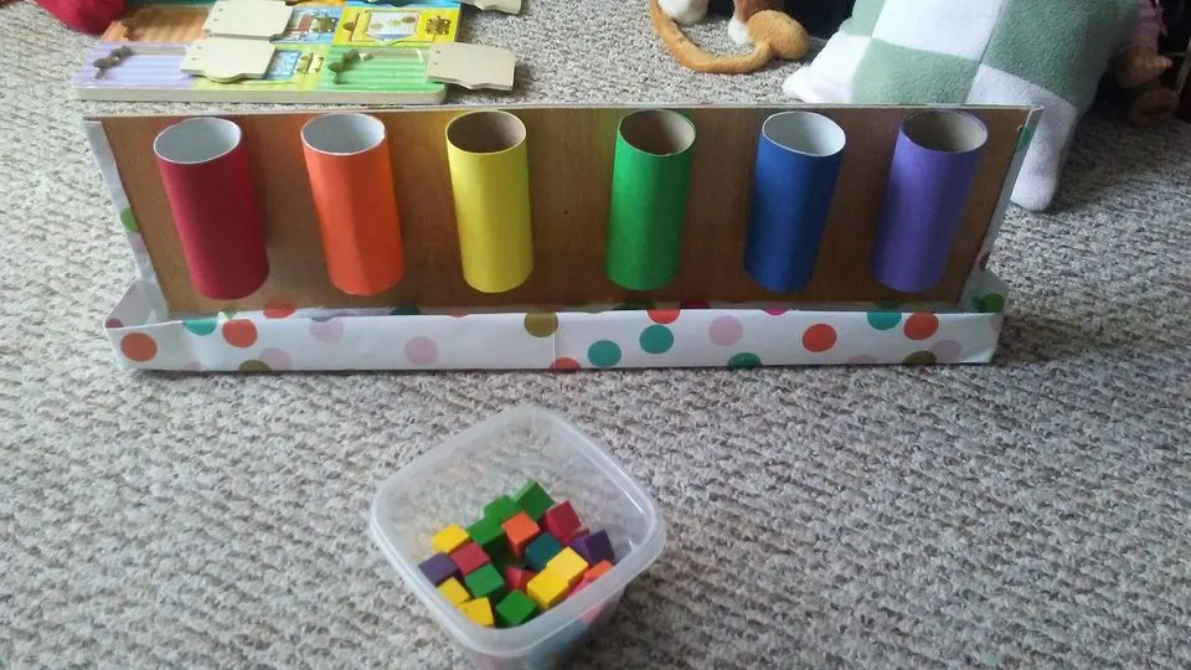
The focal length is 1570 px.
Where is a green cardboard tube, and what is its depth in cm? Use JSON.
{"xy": [649, 199], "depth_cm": 80.6}
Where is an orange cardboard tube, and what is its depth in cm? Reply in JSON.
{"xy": [355, 201], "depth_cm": 79.8}
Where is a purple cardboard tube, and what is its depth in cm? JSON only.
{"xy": [926, 197], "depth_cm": 80.8}
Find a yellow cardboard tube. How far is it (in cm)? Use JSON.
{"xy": [491, 199], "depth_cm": 80.1}
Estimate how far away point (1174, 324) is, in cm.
91.6
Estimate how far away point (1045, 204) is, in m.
0.994
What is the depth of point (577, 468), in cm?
79.8
